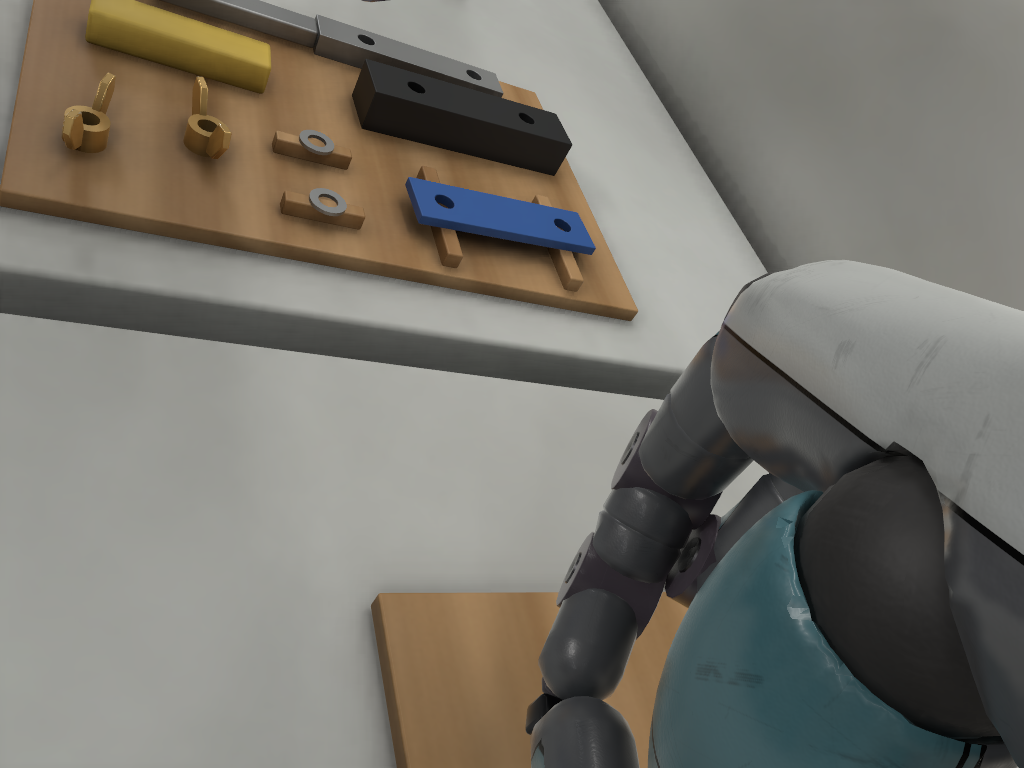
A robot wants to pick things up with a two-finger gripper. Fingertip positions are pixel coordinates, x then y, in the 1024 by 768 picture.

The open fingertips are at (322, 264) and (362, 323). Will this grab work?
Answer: No

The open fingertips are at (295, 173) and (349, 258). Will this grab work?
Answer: Yes

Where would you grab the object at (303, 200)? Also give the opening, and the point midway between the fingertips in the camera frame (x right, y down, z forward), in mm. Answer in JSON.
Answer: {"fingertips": [[302, 185], [338, 245]], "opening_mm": 38, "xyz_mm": [-82, -72, 374]}

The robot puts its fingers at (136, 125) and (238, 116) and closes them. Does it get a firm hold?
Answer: Yes

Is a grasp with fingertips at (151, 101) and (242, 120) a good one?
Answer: Yes

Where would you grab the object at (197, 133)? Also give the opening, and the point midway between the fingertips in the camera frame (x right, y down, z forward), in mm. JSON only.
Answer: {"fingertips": [[140, 123], [259, 145]], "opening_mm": 48, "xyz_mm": [-130, -105, 370]}

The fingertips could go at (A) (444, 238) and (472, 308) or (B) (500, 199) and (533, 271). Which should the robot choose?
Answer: B

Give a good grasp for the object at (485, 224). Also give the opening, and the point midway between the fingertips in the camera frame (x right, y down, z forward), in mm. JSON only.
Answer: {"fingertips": [[462, 177], [506, 282]], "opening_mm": 76, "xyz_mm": [-14, -75, 423]}

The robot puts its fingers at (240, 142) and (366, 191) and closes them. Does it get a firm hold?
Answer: No

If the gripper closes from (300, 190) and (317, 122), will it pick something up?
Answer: Yes

